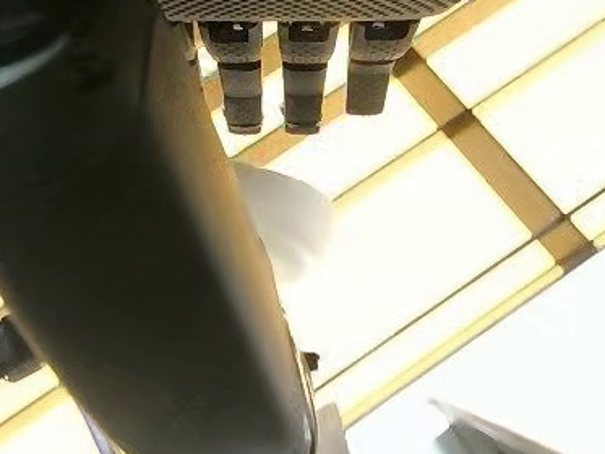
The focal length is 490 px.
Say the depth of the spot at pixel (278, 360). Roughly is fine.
Approximately 8 centimetres.
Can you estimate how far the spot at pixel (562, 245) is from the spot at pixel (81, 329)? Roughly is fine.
~96 centimetres
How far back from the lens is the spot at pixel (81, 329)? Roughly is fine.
Close to 6 centimetres.
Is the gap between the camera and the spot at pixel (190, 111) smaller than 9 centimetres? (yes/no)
yes
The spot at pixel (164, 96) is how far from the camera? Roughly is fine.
The spot at pixel (164, 96) sits about 5 centimetres away.
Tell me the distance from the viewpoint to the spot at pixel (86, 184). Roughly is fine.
That's 5 centimetres.
